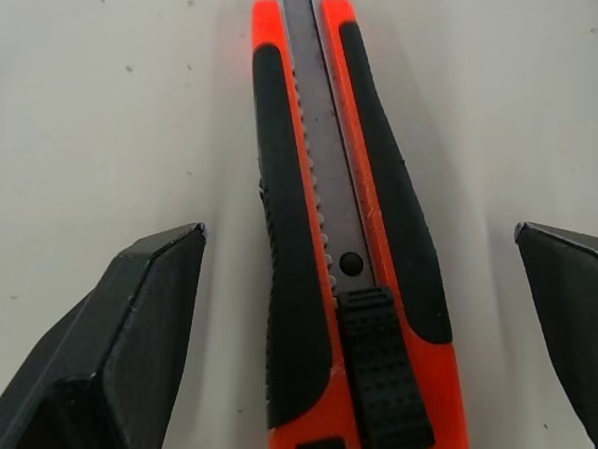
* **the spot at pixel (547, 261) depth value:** 9 centimeters
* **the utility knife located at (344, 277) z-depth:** 10 centimeters
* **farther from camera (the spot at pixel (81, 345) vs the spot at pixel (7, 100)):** the spot at pixel (7, 100)
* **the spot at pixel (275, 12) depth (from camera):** 12 centimeters
